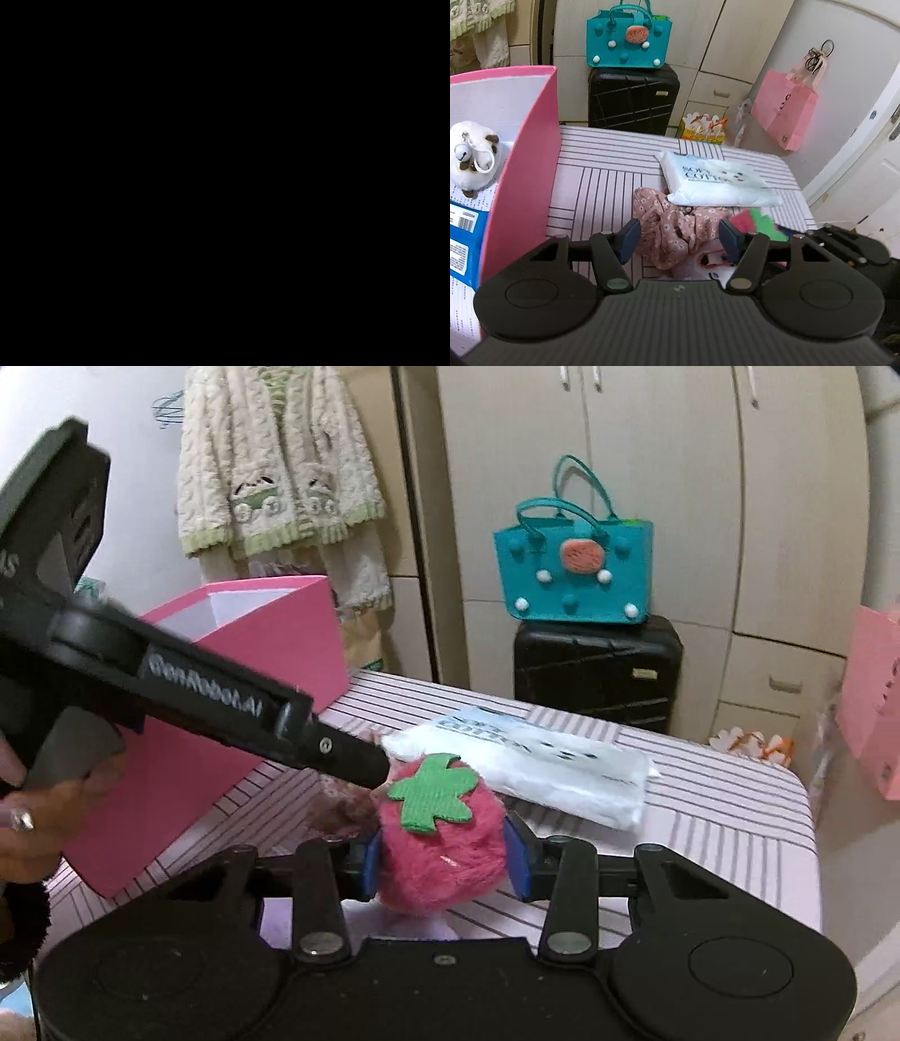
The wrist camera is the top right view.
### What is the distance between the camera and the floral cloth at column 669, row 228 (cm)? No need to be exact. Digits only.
17

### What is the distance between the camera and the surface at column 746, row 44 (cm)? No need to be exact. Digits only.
86

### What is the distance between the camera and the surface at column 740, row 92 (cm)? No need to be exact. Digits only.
110

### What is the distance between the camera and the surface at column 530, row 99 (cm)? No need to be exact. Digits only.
18

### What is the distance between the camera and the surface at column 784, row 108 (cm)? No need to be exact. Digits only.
76

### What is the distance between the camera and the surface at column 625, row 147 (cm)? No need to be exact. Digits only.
28

